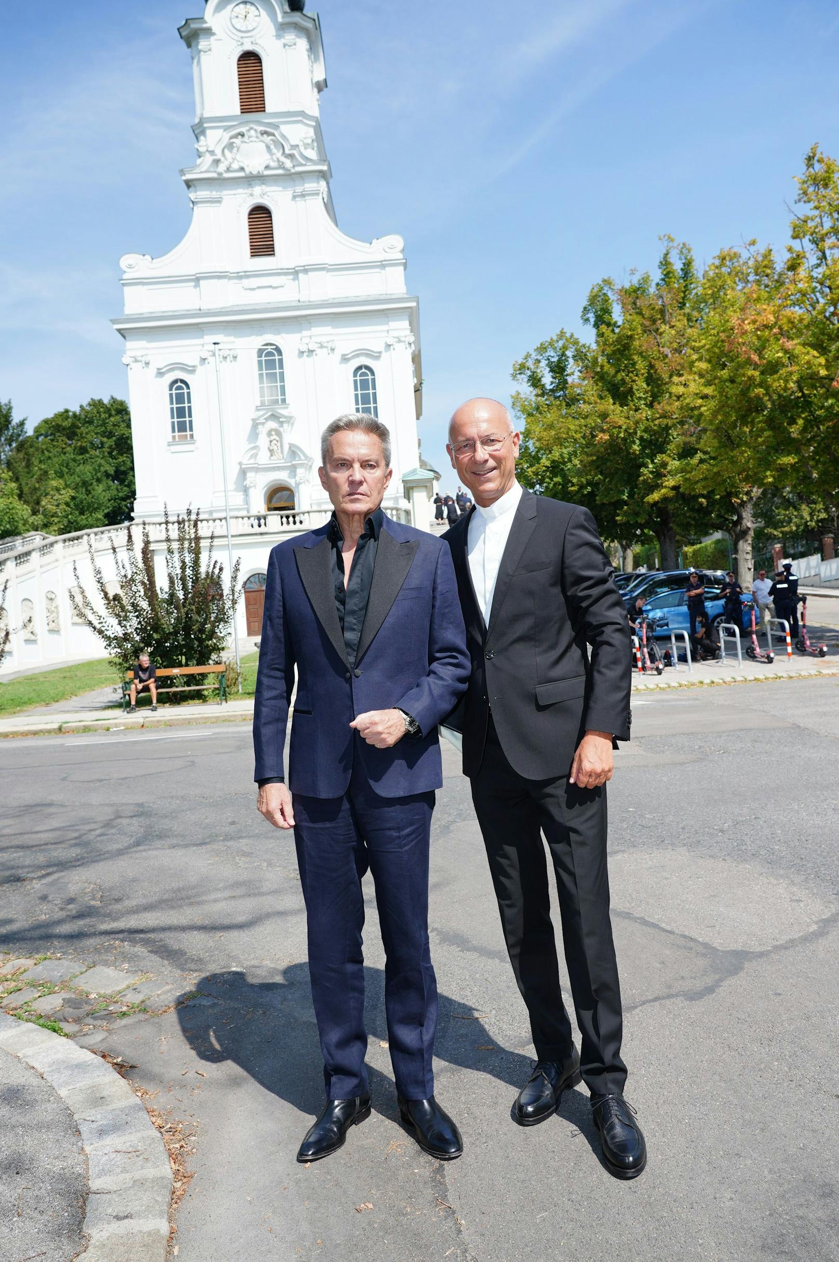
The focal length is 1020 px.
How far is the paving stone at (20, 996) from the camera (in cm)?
462.5
